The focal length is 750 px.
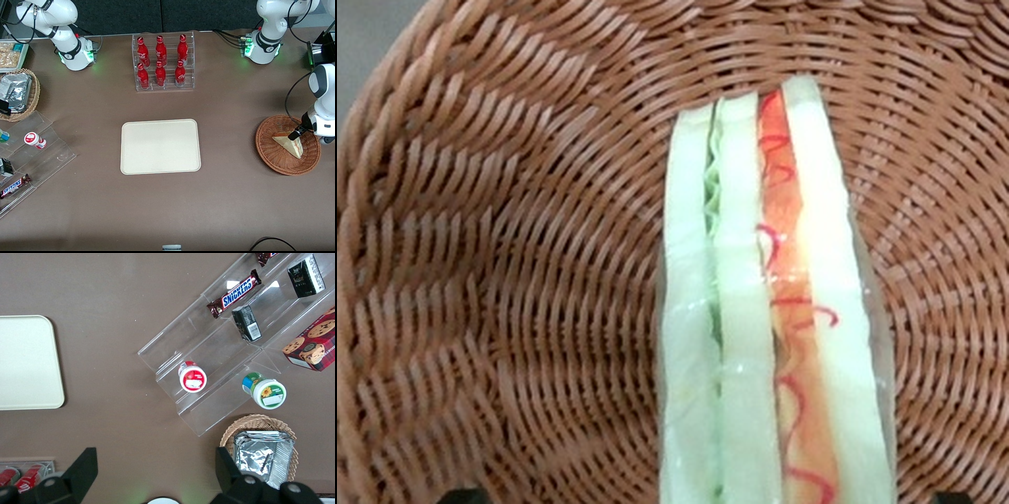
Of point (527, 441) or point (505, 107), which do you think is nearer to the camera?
point (505, 107)

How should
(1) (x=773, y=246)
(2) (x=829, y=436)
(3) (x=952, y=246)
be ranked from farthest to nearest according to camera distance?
(3) (x=952, y=246)
(1) (x=773, y=246)
(2) (x=829, y=436)

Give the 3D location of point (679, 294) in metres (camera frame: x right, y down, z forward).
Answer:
(0.002, 0.011, 0.187)

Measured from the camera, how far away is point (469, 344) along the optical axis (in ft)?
0.89

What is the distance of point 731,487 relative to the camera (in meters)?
0.15

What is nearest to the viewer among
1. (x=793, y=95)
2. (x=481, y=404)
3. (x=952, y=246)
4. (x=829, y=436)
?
(x=829, y=436)

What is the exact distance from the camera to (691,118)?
230 millimetres

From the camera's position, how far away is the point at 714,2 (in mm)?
243

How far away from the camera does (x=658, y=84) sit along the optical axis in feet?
0.83

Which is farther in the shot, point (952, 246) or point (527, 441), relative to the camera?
point (527, 441)

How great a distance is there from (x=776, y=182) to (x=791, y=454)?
7.6 centimetres

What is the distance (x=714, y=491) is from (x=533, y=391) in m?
0.13

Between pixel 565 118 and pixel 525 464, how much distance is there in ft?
0.40

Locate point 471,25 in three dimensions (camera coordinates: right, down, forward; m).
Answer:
(-0.055, -0.063, 0.217)

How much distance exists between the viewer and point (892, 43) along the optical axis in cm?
24.2

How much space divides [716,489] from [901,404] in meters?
0.12

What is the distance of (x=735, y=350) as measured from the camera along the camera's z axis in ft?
0.56

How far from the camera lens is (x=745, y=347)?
172mm

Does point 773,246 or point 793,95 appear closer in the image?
point 773,246

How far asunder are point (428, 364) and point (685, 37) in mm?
137

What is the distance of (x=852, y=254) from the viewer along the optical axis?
18.4cm

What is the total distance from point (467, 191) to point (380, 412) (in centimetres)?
7.4

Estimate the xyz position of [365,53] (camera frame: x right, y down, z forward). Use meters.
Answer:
(-0.106, -0.069, 0.275)
